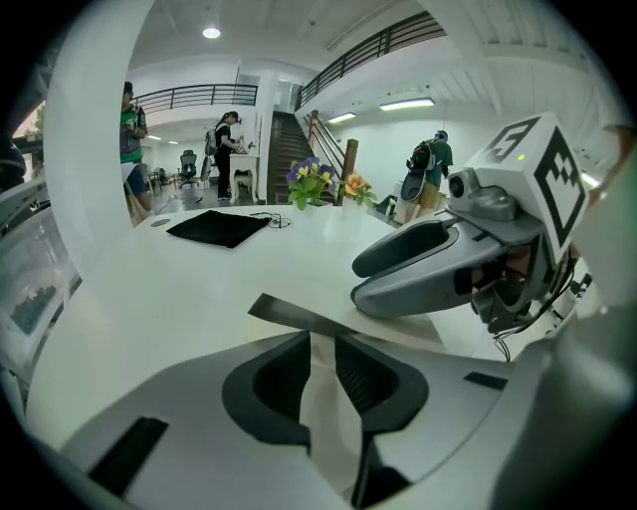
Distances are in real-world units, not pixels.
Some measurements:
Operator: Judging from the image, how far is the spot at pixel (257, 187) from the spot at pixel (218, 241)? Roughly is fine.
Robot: about 244 cm
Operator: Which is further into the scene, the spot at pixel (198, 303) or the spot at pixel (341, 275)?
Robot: the spot at pixel (341, 275)
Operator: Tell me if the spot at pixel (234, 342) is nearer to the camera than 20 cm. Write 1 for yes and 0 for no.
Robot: 1
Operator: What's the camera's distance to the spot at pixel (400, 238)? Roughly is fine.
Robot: about 13 cm
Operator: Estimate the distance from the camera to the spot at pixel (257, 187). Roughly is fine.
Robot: about 224 cm
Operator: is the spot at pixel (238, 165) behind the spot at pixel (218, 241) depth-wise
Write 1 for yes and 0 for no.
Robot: 1
